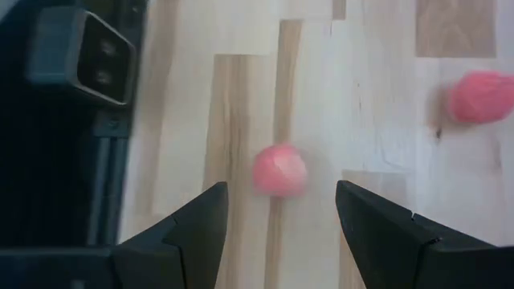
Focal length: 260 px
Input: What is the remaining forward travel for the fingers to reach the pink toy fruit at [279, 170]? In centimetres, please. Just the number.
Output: 2.9
